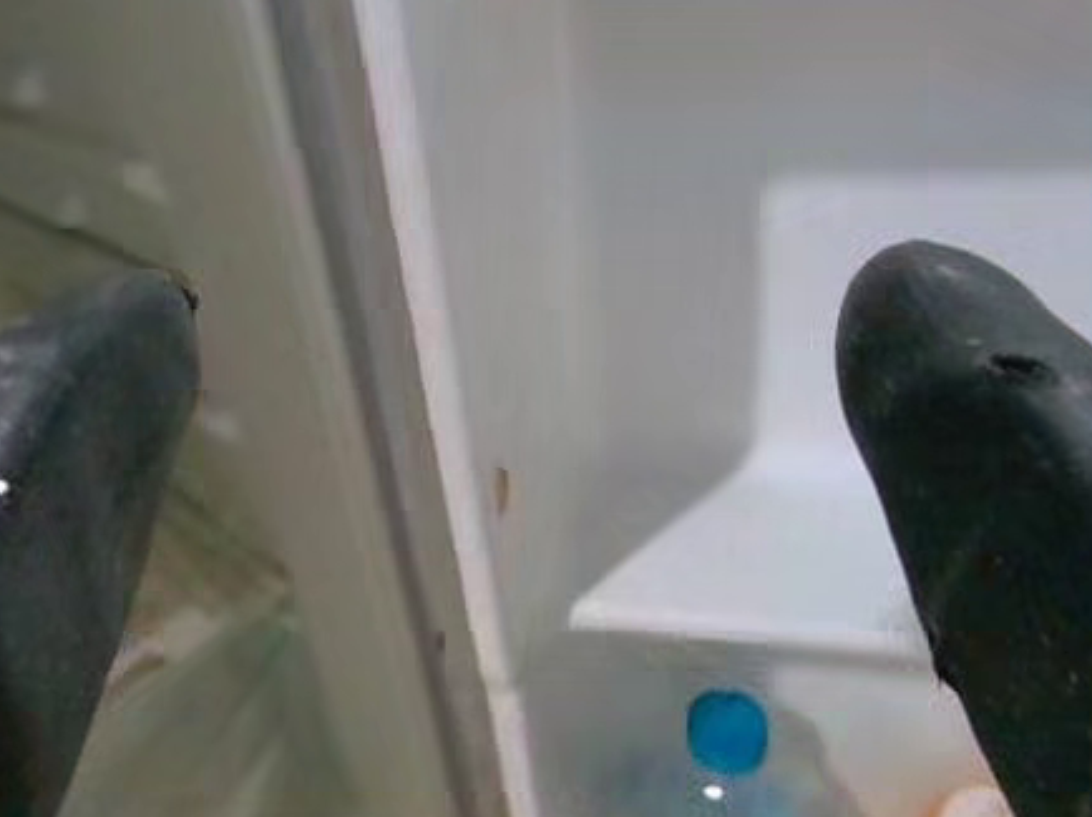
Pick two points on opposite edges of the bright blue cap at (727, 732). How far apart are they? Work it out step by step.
Real size ≈ 3.0 cm
Edge pixels: (688, 732), (768, 732)
Size in the image = 768 - 688 = 80 px
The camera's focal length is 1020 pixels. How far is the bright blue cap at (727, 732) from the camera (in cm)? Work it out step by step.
Depth = focal length × real size / size in the image = 1020 × 3.0 / 80 = 38.2 cm
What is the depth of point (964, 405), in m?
0.08
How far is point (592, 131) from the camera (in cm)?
29.5
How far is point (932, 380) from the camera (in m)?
0.08
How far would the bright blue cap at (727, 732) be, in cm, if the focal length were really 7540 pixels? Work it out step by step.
Depth = focal length × real size / size in the image = 7540 × 3.0 / 80 = 282.8 cm
